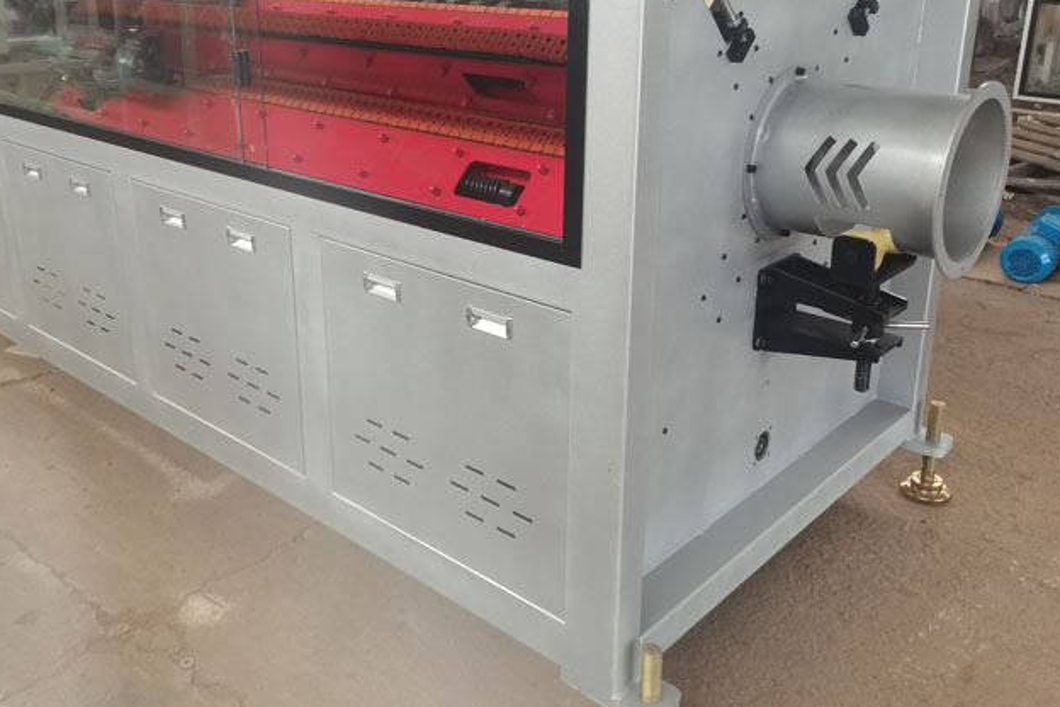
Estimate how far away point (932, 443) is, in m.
2.780
